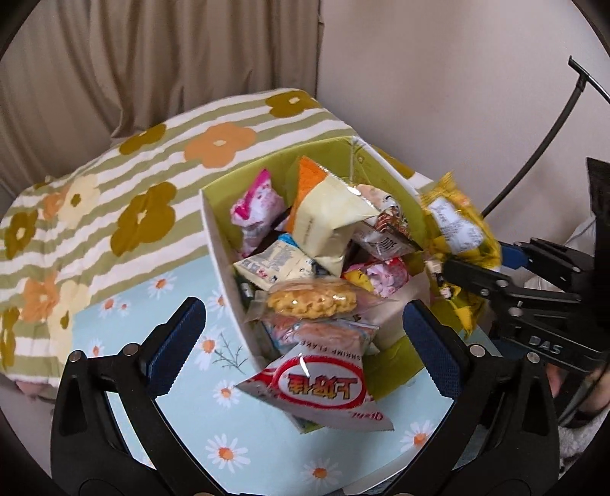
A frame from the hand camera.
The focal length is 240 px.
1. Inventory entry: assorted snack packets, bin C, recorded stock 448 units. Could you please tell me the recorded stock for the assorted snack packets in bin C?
448 units
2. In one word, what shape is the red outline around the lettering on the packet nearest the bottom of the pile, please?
Oval
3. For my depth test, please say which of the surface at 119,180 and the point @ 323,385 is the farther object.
surface at 119,180
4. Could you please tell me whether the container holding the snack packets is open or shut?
The container is open at the top.
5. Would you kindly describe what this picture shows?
A robot-style gripper is positioned over a box of assorted packaged snacks on a daisy-patterned surface, with a striped floral bed and a curtain behind it, and another gripper holds a yellow packet on the right.
